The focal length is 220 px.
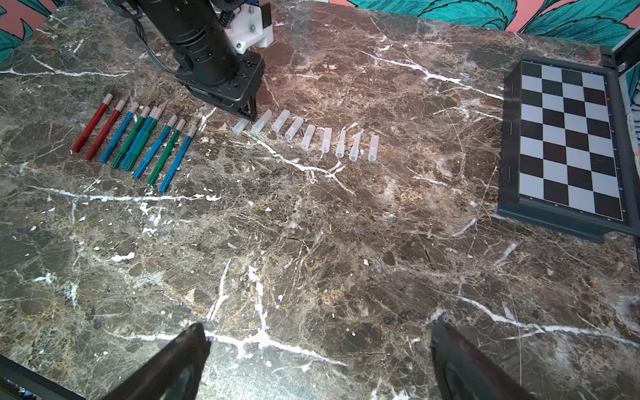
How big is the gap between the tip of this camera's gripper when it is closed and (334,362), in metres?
0.20

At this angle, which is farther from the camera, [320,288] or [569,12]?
[569,12]

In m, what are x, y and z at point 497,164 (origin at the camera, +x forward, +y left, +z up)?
(0.332, -0.268, 0.057)

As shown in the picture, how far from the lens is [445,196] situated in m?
0.32

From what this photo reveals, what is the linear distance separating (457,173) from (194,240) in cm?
38.6

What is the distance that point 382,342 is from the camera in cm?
25.7

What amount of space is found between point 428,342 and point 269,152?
0.32 metres

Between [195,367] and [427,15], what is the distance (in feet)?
2.13

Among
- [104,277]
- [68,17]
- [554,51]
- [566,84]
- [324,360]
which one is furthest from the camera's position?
[68,17]

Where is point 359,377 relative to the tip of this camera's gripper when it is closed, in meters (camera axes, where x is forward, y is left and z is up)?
(0.151, -0.047, -0.126)

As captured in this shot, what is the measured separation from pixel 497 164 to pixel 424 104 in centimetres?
14.0

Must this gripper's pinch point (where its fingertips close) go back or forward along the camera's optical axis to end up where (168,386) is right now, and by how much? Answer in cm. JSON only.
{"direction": "back", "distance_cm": 2.4}

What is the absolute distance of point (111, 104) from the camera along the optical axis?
40.2 cm

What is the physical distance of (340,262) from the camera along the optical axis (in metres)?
0.29

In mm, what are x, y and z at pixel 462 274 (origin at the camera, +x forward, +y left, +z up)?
(280, -183, -80)

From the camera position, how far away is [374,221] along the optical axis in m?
0.31

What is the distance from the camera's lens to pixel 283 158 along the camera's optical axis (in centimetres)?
34.9

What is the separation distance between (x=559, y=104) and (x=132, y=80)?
2.310 ft

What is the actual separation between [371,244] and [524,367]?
200 millimetres

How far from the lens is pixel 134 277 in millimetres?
294

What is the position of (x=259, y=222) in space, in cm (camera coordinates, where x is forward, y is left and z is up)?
(31.4, 8.0, -2.3)

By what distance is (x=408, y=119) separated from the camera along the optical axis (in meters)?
0.37

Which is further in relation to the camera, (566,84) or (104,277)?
(566,84)

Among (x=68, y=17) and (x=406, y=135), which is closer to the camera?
(x=406, y=135)

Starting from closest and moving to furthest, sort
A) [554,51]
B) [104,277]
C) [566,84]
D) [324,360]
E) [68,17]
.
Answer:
[324,360]
[104,277]
[566,84]
[554,51]
[68,17]

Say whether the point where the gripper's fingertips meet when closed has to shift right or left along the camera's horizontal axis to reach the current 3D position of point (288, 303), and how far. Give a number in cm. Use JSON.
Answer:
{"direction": "left", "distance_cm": 3.5}

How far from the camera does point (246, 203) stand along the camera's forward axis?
1.066 feet
